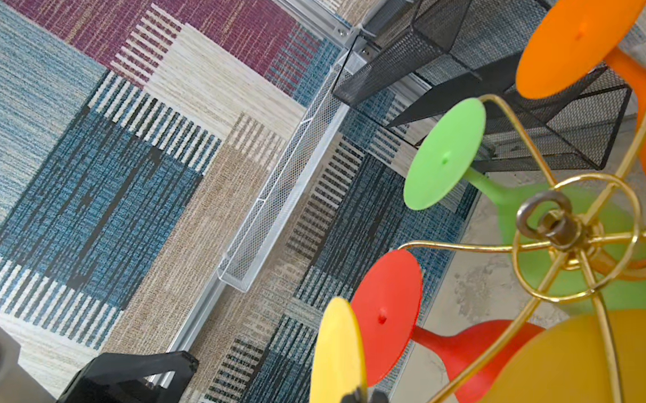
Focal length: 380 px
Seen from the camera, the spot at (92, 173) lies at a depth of 69.2 cm.
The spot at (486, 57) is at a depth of 63.1 cm.
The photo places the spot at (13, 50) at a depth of 66.5 cm.
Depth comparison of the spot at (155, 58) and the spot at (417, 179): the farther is the spot at (155, 58).
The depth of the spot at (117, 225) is 70.2 cm.
